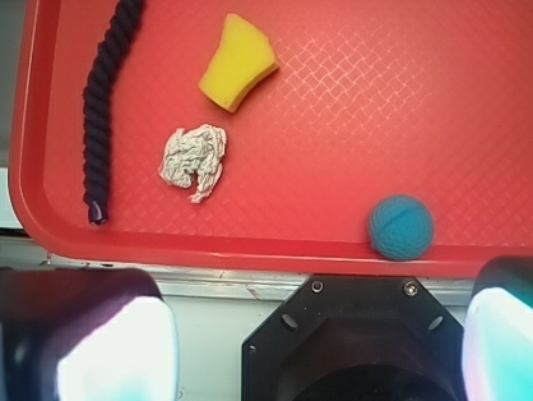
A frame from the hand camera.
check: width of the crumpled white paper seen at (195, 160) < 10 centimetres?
yes
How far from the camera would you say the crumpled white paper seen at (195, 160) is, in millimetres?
302 millimetres
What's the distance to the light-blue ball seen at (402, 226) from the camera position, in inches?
11.4 inches
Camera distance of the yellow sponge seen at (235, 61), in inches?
11.8 inches
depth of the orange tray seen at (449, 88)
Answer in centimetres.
31.8 centimetres
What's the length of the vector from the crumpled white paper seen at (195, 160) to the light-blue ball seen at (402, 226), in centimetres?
15.3 centimetres
